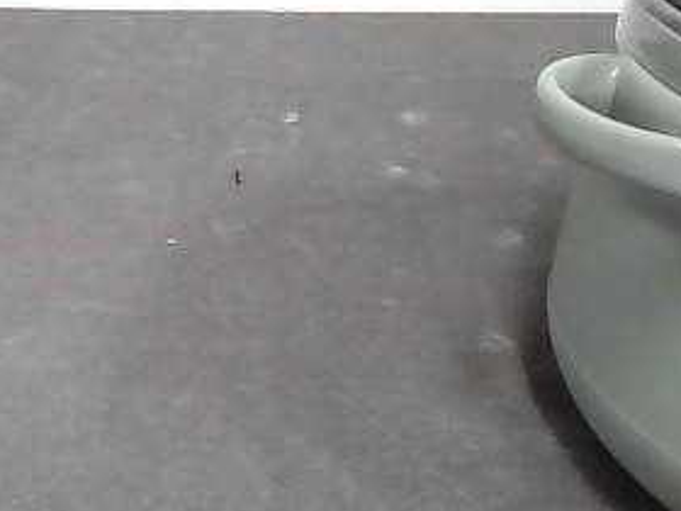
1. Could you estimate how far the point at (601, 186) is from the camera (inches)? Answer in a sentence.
The point at (601, 186) appears at a camera distance of 12.3 inches.
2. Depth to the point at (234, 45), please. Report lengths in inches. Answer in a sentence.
The point at (234, 45) is at a depth of 27.7 inches.
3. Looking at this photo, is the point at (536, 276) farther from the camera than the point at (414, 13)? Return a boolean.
false
